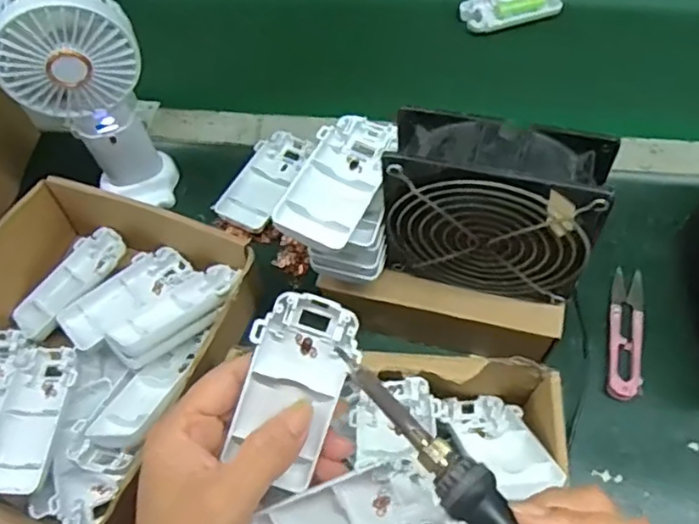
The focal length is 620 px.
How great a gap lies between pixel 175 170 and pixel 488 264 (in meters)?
0.291

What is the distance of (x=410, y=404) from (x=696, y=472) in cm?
19.8

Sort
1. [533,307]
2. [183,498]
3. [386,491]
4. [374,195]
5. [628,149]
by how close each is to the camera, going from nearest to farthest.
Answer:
[183,498], [386,491], [374,195], [533,307], [628,149]

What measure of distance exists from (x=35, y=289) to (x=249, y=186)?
182 millimetres

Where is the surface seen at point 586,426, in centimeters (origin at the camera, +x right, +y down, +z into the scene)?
(15.9, 11.0, 41.6)

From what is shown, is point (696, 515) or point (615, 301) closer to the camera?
point (696, 515)

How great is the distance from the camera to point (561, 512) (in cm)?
22.2

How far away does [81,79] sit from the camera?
40.3 cm

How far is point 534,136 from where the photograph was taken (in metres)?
0.326

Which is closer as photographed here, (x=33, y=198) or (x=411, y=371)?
(x=411, y=371)

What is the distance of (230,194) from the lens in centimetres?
50.5

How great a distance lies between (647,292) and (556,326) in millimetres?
121

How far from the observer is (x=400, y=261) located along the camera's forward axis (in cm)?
41.2

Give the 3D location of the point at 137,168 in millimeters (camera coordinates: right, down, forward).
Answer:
(-172, -76, 505)

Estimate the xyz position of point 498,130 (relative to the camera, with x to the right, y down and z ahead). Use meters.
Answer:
(0.078, -0.070, 0.327)

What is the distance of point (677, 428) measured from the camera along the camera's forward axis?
415mm

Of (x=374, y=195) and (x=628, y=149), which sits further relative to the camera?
(x=628, y=149)

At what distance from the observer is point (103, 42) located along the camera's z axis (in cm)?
39.6

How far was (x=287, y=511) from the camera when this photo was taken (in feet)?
0.998

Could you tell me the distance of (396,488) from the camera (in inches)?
12.19

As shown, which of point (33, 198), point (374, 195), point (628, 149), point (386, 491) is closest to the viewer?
point (386, 491)

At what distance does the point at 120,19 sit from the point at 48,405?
10.09 inches

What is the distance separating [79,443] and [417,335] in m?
0.234
